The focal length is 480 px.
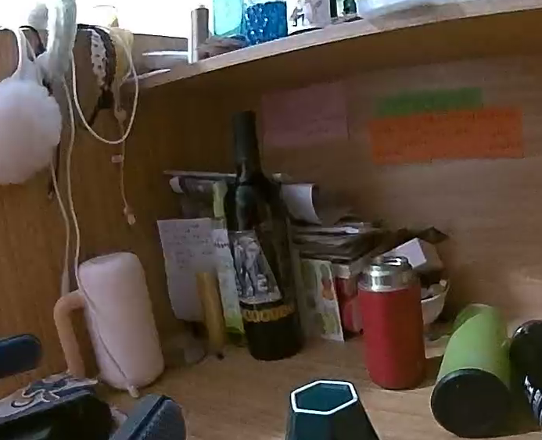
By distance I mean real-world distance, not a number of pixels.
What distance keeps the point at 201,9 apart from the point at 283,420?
1.576 feet

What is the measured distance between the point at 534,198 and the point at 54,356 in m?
0.632

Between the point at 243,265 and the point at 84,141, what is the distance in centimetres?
26.3

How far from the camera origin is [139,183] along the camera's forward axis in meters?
0.662

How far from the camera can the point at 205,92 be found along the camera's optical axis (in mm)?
701

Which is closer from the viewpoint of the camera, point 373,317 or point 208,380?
point 373,317

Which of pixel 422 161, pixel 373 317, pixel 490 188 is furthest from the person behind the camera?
pixel 422 161

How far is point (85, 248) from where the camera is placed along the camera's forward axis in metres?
0.590

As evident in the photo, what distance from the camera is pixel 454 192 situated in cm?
59.6

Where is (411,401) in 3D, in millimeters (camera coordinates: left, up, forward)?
(-130, -174, 424)

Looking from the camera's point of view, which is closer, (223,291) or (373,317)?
(373,317)

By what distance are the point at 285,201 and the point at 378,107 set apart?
0.185 m

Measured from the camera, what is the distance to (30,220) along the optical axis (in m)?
0.534

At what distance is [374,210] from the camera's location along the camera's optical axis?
673 millimetres

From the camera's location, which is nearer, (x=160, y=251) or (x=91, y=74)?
(x=91, y=74)

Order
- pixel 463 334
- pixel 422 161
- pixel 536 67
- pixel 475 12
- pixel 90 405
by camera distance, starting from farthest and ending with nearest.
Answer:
pixel 422 161 → pixel 536 67 → pixel 463 334 → pixel 475 12 → pixel 90 405

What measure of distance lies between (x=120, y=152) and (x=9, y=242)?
0.197 meters

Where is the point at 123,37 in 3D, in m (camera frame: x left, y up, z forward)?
(0.208, 0.243, 0.596)

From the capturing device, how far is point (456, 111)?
574mm

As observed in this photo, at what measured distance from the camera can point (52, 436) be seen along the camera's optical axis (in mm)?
124

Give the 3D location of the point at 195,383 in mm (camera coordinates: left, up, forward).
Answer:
(95, -188, 544)

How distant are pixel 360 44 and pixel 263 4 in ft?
0.435

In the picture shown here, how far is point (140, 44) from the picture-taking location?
0.644 meters
